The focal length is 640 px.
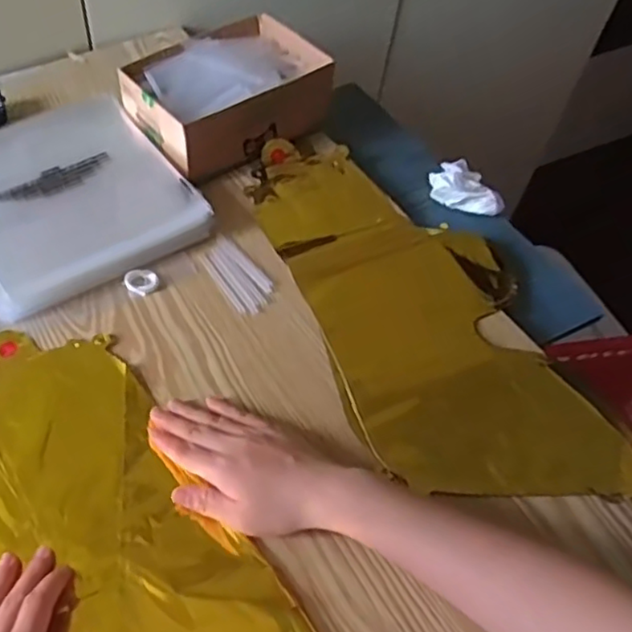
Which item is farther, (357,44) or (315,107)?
(357,44)

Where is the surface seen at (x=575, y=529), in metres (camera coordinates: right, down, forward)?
(0.178, 0.152, 0.478)

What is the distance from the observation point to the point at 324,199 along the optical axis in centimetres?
65.5

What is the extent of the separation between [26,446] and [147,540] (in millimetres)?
124

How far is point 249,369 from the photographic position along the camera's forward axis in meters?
0.526

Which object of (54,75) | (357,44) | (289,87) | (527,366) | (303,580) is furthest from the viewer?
(357,44)

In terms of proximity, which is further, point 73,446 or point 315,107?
point 315,107

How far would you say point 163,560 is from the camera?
0.415m

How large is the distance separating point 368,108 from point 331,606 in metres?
0.599

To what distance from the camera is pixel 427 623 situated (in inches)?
16.55

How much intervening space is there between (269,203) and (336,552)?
35.3 cm

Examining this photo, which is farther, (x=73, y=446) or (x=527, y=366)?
(x=527, y=366)

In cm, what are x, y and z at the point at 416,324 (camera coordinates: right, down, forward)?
(8.2, 0.9, 58.2)

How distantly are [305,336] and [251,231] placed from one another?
0.446ft

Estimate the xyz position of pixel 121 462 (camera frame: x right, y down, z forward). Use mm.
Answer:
(-147, 111, 460)

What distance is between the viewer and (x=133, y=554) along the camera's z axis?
41.4 cm

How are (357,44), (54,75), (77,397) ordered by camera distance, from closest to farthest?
(77,397) → (54,75) → (357,44)

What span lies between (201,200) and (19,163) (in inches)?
7.49

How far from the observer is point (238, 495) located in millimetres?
424

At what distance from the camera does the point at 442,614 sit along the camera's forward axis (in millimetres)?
425

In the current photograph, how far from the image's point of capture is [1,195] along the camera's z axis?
589 millimetres

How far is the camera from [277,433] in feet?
1.525

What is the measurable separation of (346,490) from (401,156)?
42.9 cm
